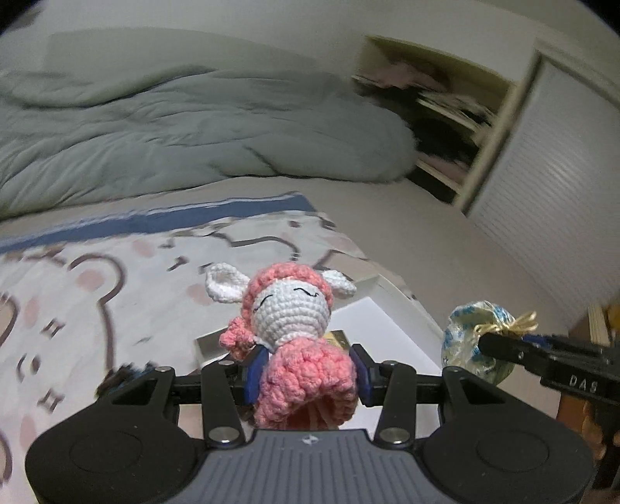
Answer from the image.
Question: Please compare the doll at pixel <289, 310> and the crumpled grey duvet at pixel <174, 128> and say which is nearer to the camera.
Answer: The doll.

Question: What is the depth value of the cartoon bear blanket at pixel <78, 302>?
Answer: That's 29.7 cm.

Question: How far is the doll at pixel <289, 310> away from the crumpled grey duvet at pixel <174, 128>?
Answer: 69.0 cm or so.

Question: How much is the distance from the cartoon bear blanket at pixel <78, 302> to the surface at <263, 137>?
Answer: ~62.6 cm

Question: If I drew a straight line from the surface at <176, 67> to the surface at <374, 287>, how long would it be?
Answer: Somewhere around 95.3 cm.

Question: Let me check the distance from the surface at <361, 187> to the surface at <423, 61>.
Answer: 90.7 cm

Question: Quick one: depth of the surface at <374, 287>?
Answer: Looks like 48.1 cm.

